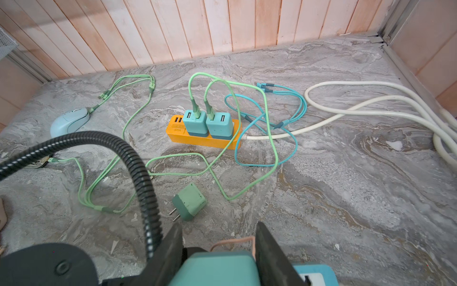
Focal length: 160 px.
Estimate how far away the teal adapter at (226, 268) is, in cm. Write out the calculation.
Actual size ≈ 3.6 cm
Edges: (180, 268), (257, 268)
Size in pixels = 257 − 180 = 77 px
Depth = focal length × actual size ÷ size in pixels = 160 × 3.6 ÷ 77 = 7.5 cm
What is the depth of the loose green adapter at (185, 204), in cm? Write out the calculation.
Actual size ≈ 4.4 cm
Edges: (177, 194), (195, 215)
Size in pixels = √((195 − 177)² + (215 − 194)²) = 28 px
Depth = focal length × actual size ÷ size in pixels = 160 × 4.4 ÷ 28 = 25.1 cm
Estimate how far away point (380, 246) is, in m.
0.211
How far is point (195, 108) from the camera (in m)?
0.264
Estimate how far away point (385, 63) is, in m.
0.365
